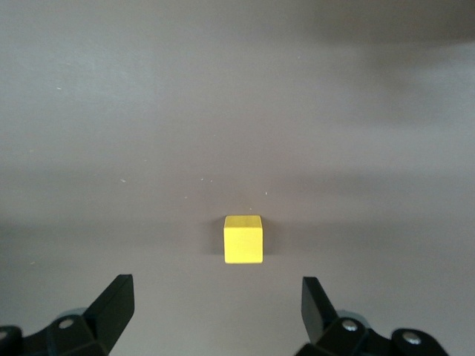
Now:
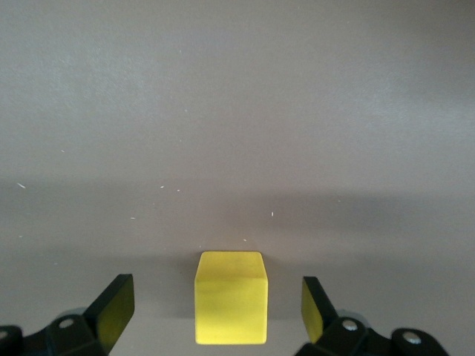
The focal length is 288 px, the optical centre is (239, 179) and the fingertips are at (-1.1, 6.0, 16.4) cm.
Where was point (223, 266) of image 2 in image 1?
[238, 223]
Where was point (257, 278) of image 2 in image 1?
[257, 228]
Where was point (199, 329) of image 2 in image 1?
[226, 255]
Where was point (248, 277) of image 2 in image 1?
[252, 228]
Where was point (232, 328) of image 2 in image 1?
[244, 254]
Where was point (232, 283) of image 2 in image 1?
[243, 231]
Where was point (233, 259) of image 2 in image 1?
[243, 219]
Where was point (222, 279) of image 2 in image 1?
[237, 228]
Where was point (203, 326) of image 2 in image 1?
[228, 253]
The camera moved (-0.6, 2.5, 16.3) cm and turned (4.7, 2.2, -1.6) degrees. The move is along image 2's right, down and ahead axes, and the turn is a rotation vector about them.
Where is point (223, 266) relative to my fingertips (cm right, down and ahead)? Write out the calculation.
Match in image 1: (238, 223)
Lens distortion: small
With the camera's turn undone = (238, 223) rotated by (-4.7, -2.2, 1.6) degrees = (225, 247)
Parallax in y = 247 - 266 = -19 px
Pixels from centre = 247 - 179 = 68 px
Depth = (focal length · move down - pixels from centre · move ahead) / parallax = (288 · 2.5 - 68 · 16.3) / (-19) = (720 - 1108.4) / (-19) = -388.4 / (-19) = 20.4 cm
Right of the camera = (x - centre x) · depth / focal length = (223 - 239) · 20.4 / 288 = -1.1 cm
Down from the camera = (y - centre y) · depth / focal length = (266 - 179) · 20.4 / 288 = 6.2 cm
Offset = (right, down, depth) - fingertips = (-1.1, 6.2, 20.4) - (-1.1, 6.0, 16.4) = (0.0, 0.2, 4.0) cm
Between the fingers? no
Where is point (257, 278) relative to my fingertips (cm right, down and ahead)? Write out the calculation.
Match in image 1: (257, 228)
Lens distortion: small
With the camera's turn undone = (257, 228) rotated by (-4.7, -2.2, 1.6) degrees = (244, 253)
Parallax in y = 253 - 278 = -25 px
Pixels from centre = 253 - 179 = 74 px
Depth = (focal length · move down - pixels from centre · move ahead) / parallax = (288 · 2.5 - 74 · 16.3) / (-25) = (720 - 1206.2) / (-25) = -486.2 / (-25) = 19.4 cm
Right of the camera = (x - centre x) · depth / focal length = (257 - 239) · 19.4 / 288 = 1.2 cm
Down from the camera = (y - centre y) · depth / focal length = (278 - 179) · 19.4 / 288 = 6.7 cm
Offset = (right, down, depth) - fingertips = (1.2, 6.7, 19.4) - (-1.1, 6.0, 16.4) = (2.3, 0.7, 3.0) cm
Between the fingers? no
